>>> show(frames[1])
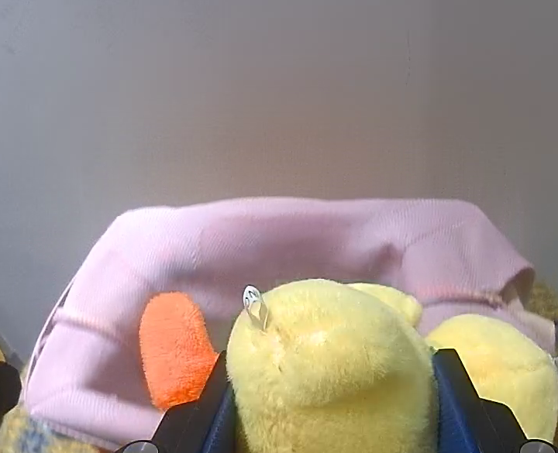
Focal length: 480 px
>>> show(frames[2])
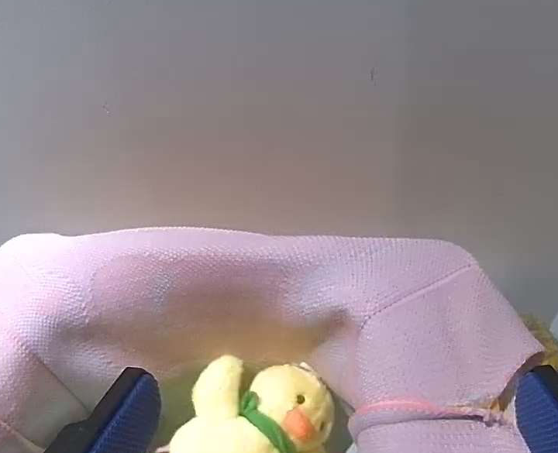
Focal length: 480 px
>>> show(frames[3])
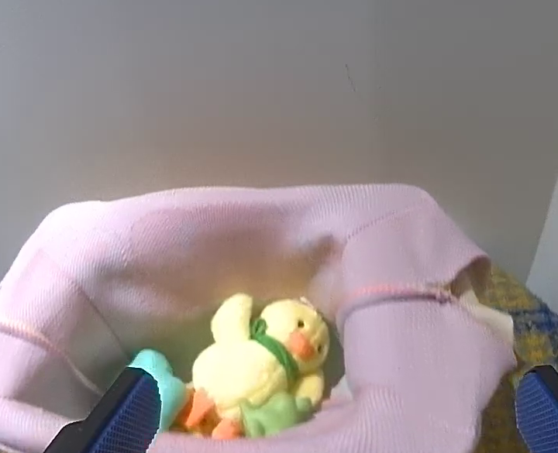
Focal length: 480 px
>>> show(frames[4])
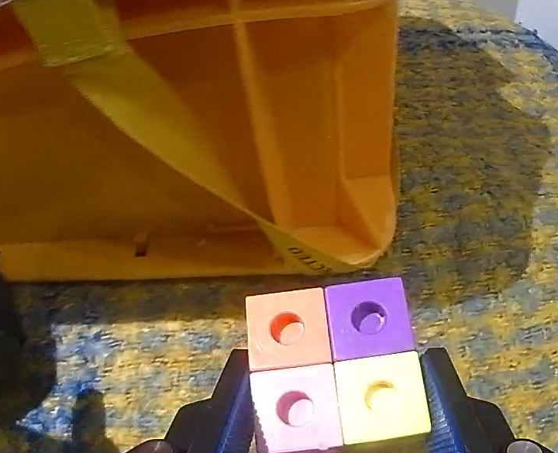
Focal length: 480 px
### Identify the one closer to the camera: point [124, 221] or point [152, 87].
point [152, 87]

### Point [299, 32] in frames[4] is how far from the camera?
~4.1 inches

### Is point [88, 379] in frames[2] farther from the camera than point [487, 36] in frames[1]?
no

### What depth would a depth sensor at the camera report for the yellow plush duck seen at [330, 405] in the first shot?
~3.6 inches

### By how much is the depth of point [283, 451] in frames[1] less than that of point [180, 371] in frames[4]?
2.9 inches

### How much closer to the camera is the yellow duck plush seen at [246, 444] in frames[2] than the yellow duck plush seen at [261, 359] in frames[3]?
2.8 inches

